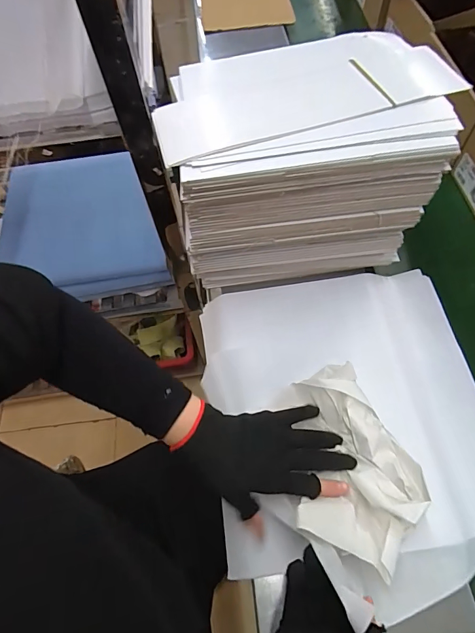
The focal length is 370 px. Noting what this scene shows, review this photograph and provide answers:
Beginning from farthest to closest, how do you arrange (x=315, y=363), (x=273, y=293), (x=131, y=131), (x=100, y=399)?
(x=273, y=293) > (x=315, y=363) > (x=131, y=131) > (x=100, y=399)

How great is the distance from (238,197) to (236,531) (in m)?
0.363

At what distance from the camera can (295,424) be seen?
43.1cm

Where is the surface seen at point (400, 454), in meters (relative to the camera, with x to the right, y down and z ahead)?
(0.185, 0.155, 0.431)

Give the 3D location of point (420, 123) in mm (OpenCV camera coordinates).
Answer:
(202, -214, 398)

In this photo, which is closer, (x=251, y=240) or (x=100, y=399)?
(x=100, y=399)

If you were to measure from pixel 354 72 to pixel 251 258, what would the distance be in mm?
270

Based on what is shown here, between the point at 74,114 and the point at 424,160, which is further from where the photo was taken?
the point at 74,114

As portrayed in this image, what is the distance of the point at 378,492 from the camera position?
0.387m

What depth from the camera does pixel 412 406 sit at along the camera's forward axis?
20.28 inches

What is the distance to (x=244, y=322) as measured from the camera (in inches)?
21.63

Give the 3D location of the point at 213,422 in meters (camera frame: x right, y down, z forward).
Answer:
(-0.026, 0.116, 0.420)

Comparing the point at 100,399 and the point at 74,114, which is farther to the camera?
the point at 74,114

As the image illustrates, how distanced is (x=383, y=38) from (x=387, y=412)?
498mm

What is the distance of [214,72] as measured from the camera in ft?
1.546

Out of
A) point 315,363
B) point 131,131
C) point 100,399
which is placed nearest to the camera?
point 100,399

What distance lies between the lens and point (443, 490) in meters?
0.470

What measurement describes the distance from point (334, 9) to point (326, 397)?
1152 millimetres

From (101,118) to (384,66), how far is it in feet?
1.262

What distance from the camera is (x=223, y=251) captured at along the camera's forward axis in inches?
19.89

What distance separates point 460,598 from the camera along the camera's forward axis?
0.421m

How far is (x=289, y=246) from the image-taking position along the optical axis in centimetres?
50.8

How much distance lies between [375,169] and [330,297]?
0.674 feet
